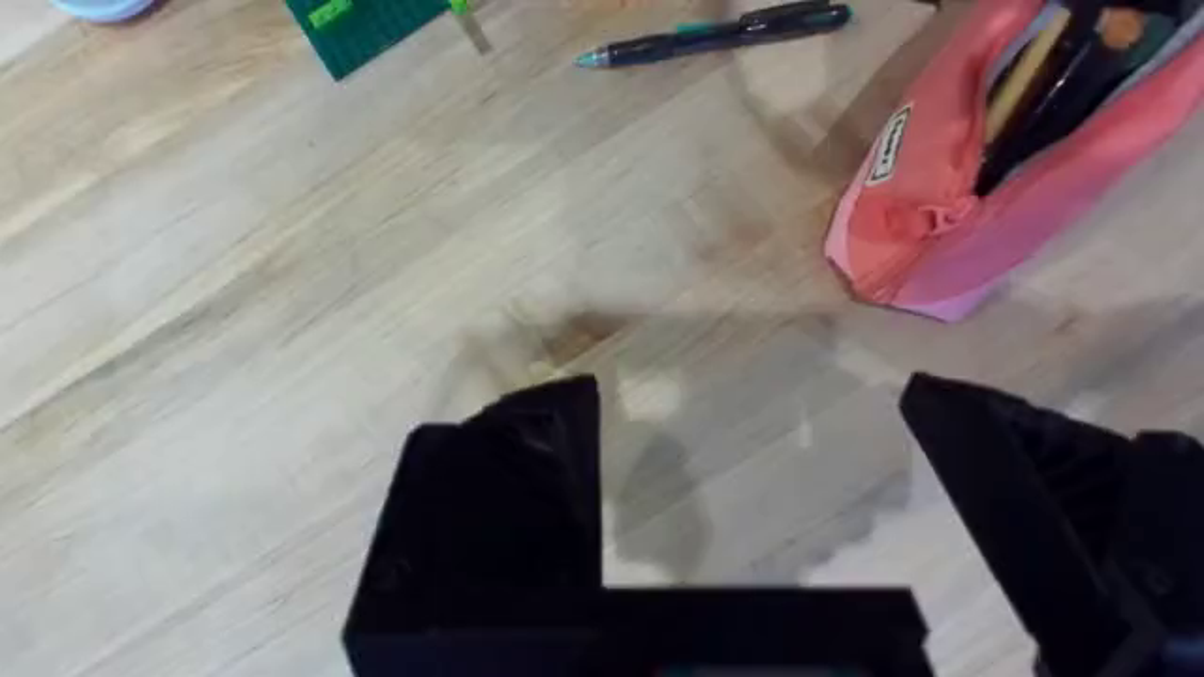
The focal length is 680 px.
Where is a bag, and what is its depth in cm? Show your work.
Location: (1018, 179)
Edge pixels: (941, 49), (1082, 208)
Size in pixels = √((1082 - 941)² + (208 - 49)²) = 213 px
Real size ≈ 9.1 cm
Distance = focal length × real size / size in pixels = 680 × 9.1 / 213 = 29.1 cm
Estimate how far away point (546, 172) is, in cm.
37.1
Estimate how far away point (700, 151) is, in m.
0.367
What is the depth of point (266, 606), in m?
0.364
